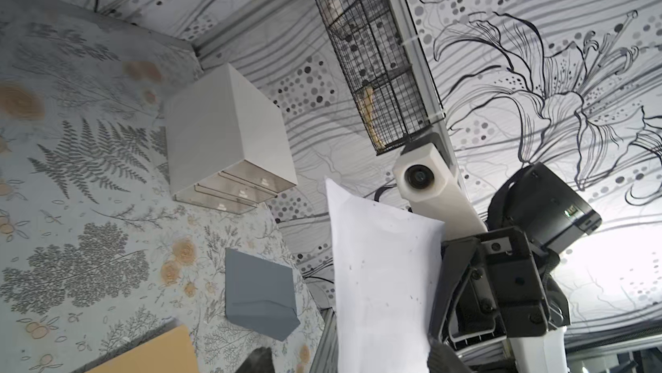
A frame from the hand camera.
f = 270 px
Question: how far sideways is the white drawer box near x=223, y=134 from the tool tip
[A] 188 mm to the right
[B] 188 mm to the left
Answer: B

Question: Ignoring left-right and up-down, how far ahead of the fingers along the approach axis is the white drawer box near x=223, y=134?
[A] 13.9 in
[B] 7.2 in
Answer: A

